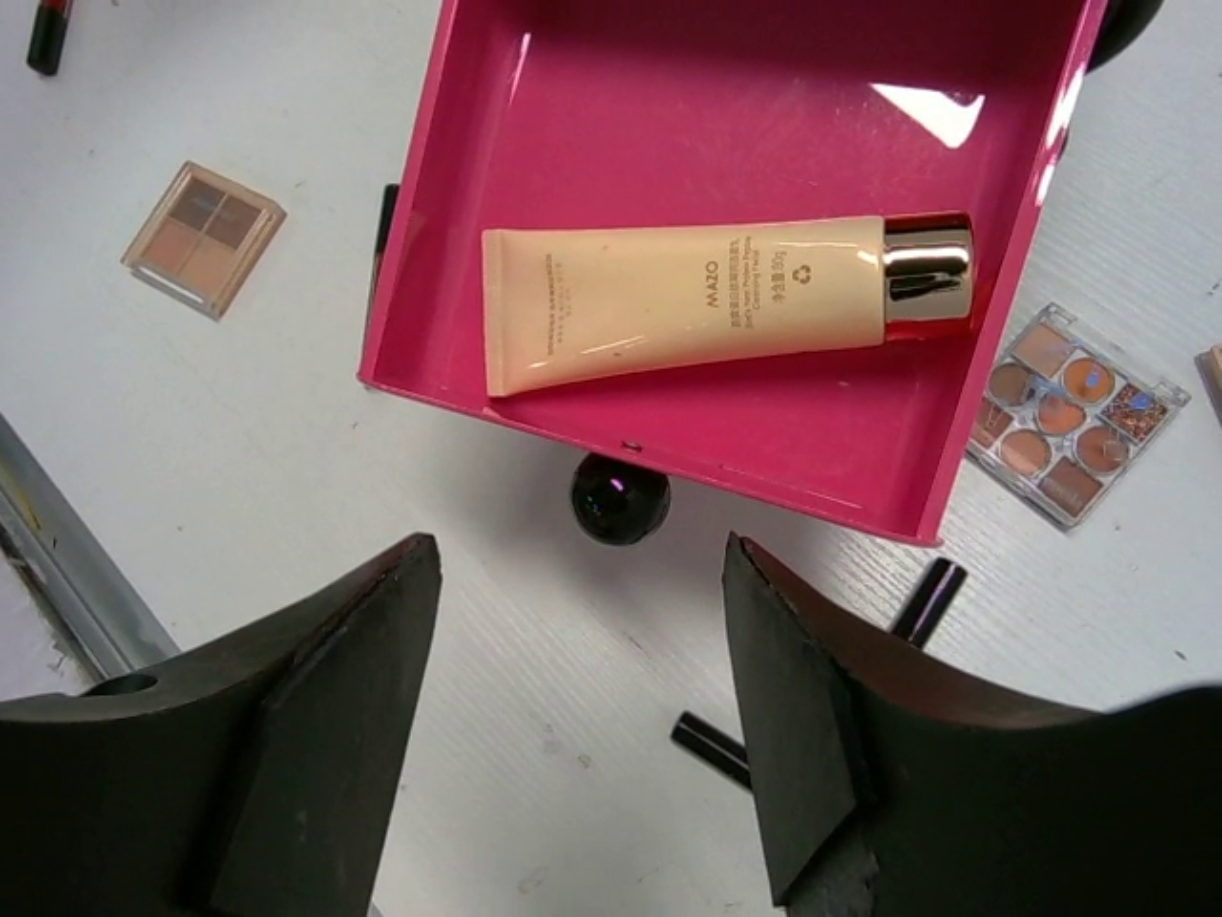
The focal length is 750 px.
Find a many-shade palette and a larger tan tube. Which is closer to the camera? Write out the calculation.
Many-shade palette: at (1070, 413), depth: about 30.4 cm
Larger tan tube: at (707, 308), depth: about 20.6 cm
Depths: 20.6 < 30.4
Answer: larger tan tube
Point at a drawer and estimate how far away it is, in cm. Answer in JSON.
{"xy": [669, 115], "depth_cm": 23.0}
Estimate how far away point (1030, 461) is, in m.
0.303
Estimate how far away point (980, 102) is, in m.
0.205
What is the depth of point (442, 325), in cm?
24.3
